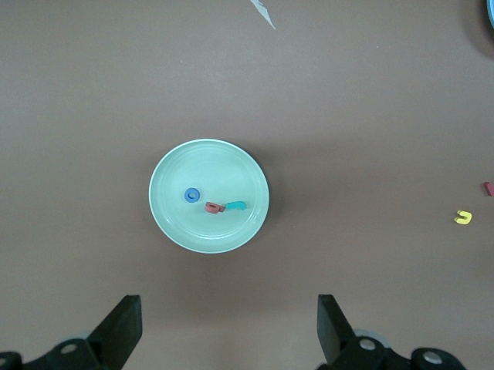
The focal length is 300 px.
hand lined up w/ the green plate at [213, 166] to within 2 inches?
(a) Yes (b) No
b
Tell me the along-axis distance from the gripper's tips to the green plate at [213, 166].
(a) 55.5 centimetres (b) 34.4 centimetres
b
